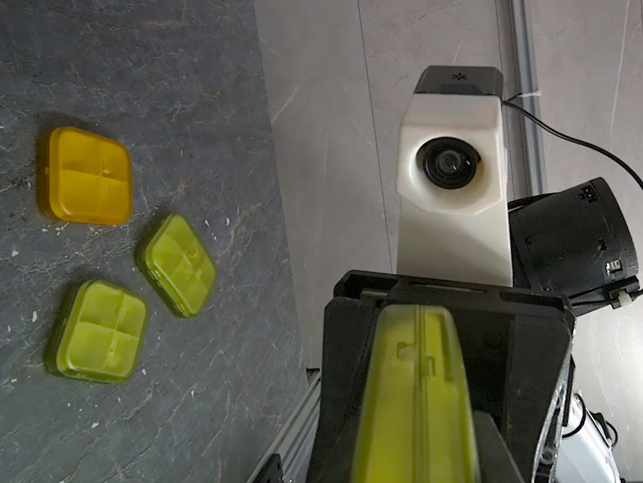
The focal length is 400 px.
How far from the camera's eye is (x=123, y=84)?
17.61 inches

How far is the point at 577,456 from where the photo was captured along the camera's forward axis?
34.2cm

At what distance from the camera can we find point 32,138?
36.2cm

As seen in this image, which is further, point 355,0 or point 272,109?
point 272,109

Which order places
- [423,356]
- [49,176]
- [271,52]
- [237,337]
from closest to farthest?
[423,356] < [49,176] < [237,337] < [271,52]

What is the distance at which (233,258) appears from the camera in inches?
23.93

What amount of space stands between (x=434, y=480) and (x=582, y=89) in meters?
0.771

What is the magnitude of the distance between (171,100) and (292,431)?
515 millimetres

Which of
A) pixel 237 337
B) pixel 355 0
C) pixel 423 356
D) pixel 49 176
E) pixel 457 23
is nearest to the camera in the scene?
pixel 423 356

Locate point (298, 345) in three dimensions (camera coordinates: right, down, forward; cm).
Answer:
(-3.2, 17.8, 78.8)

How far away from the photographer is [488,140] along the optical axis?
0.116 meters

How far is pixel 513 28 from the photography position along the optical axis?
63.1cm

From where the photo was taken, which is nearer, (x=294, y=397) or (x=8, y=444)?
(x=8, y=444)

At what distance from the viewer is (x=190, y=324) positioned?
1.686 ft

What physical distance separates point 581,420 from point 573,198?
236mm

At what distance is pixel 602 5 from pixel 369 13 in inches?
16.59

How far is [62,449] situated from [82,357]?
6.4 centimetres

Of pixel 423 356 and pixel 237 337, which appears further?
pixel 237 337

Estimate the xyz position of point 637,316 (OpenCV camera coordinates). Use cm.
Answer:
(58.9, 13.5, 64.7)

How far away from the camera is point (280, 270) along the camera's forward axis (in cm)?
74.2

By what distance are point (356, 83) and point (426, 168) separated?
2.234ft

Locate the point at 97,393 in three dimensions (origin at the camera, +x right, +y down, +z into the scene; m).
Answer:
(-0.177, 0.116, 0.399)

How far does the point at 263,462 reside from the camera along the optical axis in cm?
63.5
